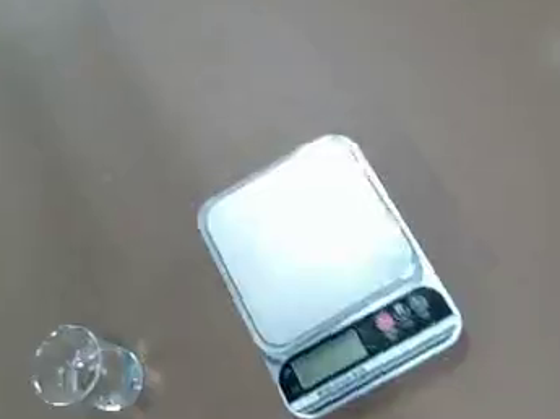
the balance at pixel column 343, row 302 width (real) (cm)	14.4
